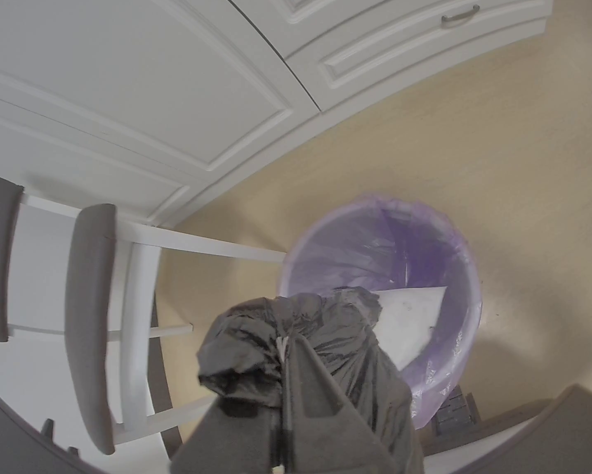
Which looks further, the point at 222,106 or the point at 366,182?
the point at 366,182

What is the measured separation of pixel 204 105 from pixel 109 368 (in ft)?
1.622

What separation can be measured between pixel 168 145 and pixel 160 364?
933 mm

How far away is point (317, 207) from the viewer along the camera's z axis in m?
0.549

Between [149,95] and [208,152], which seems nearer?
[149,95]

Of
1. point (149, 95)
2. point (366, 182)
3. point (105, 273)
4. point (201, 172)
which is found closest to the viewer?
point (105, 273)

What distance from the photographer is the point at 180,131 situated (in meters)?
0.421

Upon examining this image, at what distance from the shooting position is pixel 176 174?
21.96 inches

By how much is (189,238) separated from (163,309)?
0.776 metres

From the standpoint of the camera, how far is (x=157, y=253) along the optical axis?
25.7cm

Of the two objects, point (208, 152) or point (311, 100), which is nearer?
point (311, 100)

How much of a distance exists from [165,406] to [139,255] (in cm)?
98.4

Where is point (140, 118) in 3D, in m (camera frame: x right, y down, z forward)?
(-0.329, -0.252, 0.345)

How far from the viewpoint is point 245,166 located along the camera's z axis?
62.4 cm

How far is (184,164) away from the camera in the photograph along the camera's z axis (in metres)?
0.529

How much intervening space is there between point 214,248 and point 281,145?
38.1 centimetres

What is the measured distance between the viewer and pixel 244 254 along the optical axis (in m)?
0.408

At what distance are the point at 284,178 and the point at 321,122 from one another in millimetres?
191

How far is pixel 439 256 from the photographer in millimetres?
212

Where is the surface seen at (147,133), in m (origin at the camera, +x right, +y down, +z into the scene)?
(-0.339, -0.236, 0.389)

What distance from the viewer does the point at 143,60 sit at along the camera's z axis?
9.40 inches

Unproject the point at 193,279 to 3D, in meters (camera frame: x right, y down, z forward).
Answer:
(-0.391, 0.166, 0.759)

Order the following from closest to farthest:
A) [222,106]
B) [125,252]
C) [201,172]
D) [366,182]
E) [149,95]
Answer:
[125,252]
[149,95]
[222,106]
[366,182]
[201,172]
